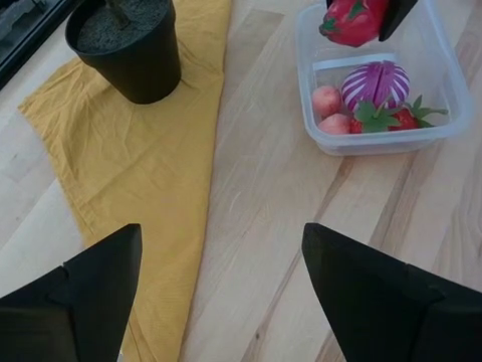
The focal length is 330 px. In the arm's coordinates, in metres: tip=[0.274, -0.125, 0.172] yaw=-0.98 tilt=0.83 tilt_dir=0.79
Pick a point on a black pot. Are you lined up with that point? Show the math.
Black pot: at (140, 68)
Where the gripper would land if it went straight down: (257, 301)
Offset right in the image ≈ -0.098 m
Offset up in the image ≈ 0.226 m
Image right, in the arm's axes = (cos(yaw), sin(yaw)) = (cos(-0.98), sin(-0.98)) = (0.557, -0.830)
Image up, in the arm's axes = (-sin(yaw), cos(yaw)) = (0.830, 0.557)
Move = offset right × image right + offset up × image up = -0.098 × (0.557, -0.830) + 0.226 × (0.830, 0.557) = (0.133, 0.207) m
Target = tip + move = (0.274, -0.125) + (0.133, 0.207) = (0.407, 0.082) m
Length of the move = √(0.133² + 0.207²) = 0.246 m
Lined up (within 0.02 m)? 0.246 ≥ 0.02, so no
